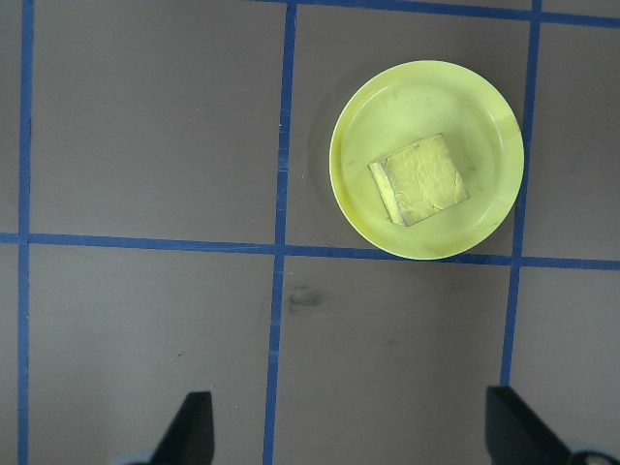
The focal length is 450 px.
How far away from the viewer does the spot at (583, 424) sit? 0.474 m.
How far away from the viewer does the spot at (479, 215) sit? 0.444 m.
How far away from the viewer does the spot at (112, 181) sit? 0.429 m.
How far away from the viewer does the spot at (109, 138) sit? 0.425 m.
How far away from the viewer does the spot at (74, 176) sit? 0.427 m.
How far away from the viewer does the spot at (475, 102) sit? 0.432 m.
